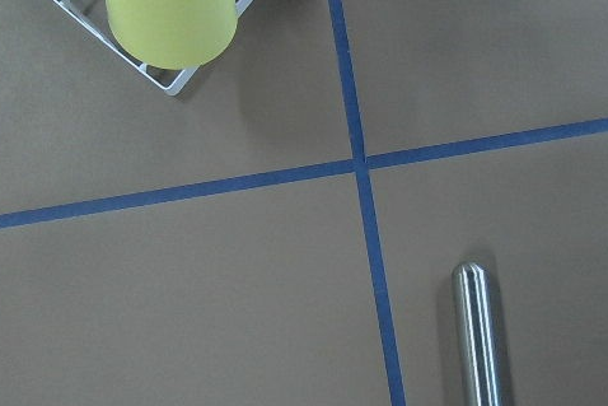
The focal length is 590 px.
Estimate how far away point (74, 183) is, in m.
0.432
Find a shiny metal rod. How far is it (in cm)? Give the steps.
Position in the image: (472, 298)
Edges: (467, 395), (498, 392)
Size in the image = sqrt((498 - 467)^2 + (395 - 392)^2) = 31 px
Real size: about 2.1 cm
Depth = focal length * real size / size in the image = 590 * 2.1 / 31 = 40.0 cm
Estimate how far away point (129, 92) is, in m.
0.435
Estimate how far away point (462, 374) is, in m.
0.406
